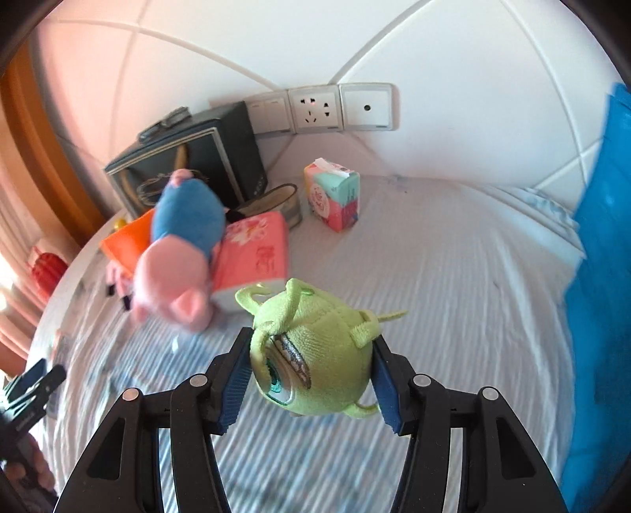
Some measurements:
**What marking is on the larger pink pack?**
A pale floral design

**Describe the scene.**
A black gripper holds a green plush toy above a pale, wrinkled cloth surface. Behind it are a pink and blue plush, a black box, an orange item and colourful packs. White wall plates are fixed to the pale padded-looking panel at the back, and something bright blue is on the right.

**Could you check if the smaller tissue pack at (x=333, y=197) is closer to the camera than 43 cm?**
Yes

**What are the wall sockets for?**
They are used to plug in electrical devices for power.

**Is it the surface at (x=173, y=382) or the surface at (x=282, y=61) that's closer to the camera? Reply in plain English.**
Comparing how far the surface at (x=173, y=382) and the surface at (x=282, y=61) are from the camera, the nearer is the surface at (x=173, y=382).

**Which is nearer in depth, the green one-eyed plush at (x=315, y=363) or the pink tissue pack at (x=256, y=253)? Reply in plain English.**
When the green one-eyed plush at (x=315, y=363) and the pink tissue pack at (x=256, y=253) are compared by distance to the camera, the closer is the green one-eyed plush.

